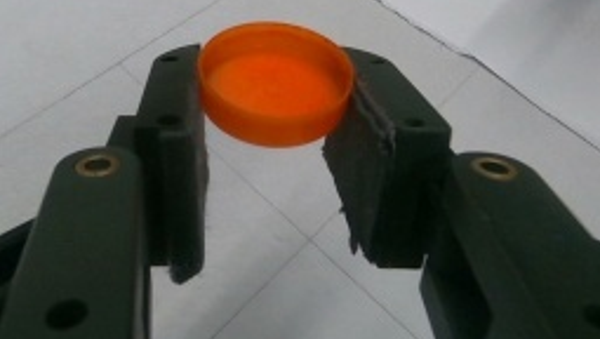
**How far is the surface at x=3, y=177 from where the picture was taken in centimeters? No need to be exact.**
15 cm

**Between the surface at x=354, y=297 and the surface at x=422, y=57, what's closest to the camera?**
the surface at x=354, y=297

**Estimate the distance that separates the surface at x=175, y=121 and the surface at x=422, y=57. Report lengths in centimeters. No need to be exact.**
14 cm

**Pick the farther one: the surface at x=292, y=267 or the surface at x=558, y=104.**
the surface at x=558, y=104

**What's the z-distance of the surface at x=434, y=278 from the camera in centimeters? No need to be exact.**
9 cm

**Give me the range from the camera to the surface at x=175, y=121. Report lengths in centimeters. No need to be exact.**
8 cm

